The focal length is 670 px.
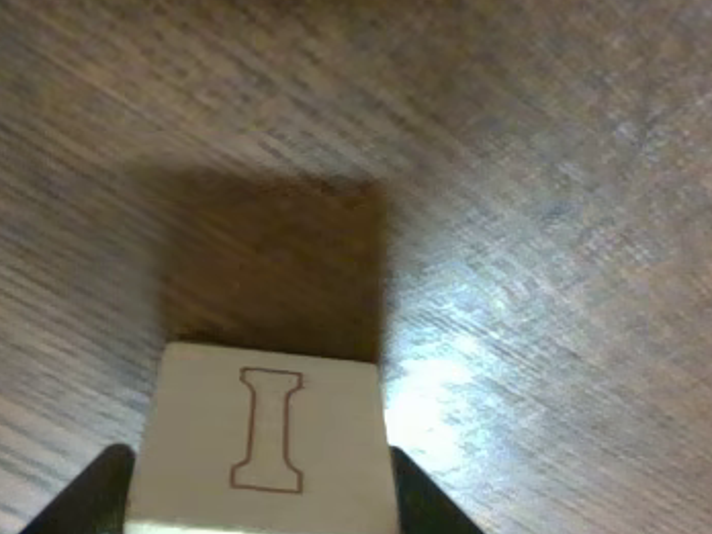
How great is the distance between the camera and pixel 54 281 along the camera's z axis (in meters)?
0.088

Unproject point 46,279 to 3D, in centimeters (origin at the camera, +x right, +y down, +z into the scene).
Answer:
(-4.3, 0.2, 8.8)

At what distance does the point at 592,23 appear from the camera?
0.074m

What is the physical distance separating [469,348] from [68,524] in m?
0.058

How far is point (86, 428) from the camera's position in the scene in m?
0.105

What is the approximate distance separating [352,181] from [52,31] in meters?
0.039

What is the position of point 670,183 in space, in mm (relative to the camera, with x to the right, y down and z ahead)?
(37, -10, 86)

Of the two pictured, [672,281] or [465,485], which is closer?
[672,281]

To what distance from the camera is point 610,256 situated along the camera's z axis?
0.299ft

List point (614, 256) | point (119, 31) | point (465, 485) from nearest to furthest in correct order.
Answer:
point (119, 31)
point (614, 256)
point (465, 485)

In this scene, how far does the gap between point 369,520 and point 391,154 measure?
43 mm

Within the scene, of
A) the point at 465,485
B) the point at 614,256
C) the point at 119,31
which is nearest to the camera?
the point at 119,31

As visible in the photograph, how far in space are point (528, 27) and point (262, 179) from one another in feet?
0.112

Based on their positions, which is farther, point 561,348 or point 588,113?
point 561,348

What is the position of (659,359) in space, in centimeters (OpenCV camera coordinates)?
(4.2, 1.3, 10.2)

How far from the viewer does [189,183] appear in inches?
3.18

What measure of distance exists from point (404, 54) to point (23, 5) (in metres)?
0.042

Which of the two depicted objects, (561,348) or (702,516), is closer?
(561,348)

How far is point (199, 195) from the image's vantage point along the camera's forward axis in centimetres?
8.2

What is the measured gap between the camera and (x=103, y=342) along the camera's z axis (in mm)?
95

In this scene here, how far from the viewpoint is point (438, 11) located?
72 millimetres

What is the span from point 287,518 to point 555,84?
57mm

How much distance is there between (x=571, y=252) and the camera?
9.0 centimetres
